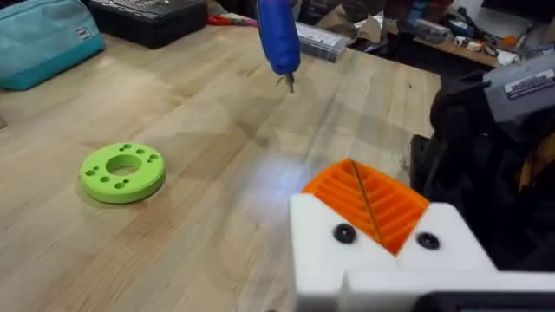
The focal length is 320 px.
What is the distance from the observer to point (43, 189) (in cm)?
34.1

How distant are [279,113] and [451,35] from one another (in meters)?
1.659

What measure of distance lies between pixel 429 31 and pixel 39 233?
1.952 metres

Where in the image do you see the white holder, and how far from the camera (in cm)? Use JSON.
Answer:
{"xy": [381, 261], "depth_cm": 10.4}

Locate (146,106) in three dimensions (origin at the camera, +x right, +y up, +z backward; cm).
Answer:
(-20.4, 8.4, -50.0)

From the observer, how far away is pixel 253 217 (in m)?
0.362

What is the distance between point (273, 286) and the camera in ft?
0.987

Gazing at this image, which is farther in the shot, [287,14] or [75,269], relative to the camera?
[287,14]

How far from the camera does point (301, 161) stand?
0.458 meters

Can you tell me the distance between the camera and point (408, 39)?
71.03 inches

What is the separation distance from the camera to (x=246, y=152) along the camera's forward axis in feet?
1.487

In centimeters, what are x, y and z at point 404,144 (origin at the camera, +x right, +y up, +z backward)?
(22.4, 2.6, -54.5)

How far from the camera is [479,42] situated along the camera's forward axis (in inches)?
68.58

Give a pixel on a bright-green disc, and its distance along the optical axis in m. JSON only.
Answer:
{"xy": [124, 172], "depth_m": 0.377}

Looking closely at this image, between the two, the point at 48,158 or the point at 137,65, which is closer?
the point at 48,158

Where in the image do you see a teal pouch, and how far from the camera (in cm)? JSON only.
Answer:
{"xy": [43, 39], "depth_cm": 49.7}

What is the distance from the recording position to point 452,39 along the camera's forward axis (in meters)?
1.750

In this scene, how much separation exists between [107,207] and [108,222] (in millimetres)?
21

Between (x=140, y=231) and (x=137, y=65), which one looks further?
(x=137, y=65)

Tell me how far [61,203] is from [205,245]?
6.26 inches
